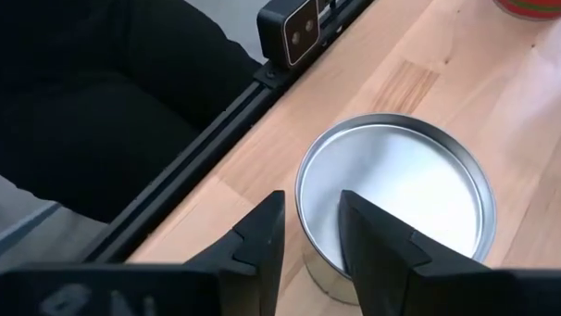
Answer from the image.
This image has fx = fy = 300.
Looking at pixel [557, 17] and pixel [393, 272], the one further back is pixel [557, 17].
Between pixel [180, 203] and pixel [319, 167], the distance is 0.136 metres.
The camera depth at pixel [245, 177] is 0.218 metres.
Of pixel [101, 13] and pixel [319, 167], the one farther from the camera is pixel [101, 13].
